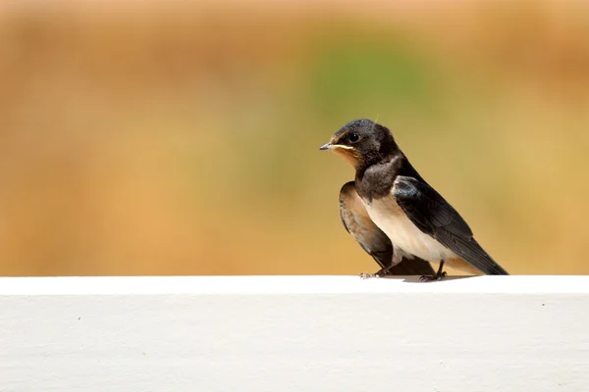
the bird z distance from camera (meters): 0.67
farther from camera (point column 10, row 311 vs point column 379, row 193): point column 379, row 193
Euclidean the bird @ column 401, row 211–point column 10, row 311 (meters): 0.25
closest between point column 201, row 318 and point column 449, row 238: point column 201, row 318
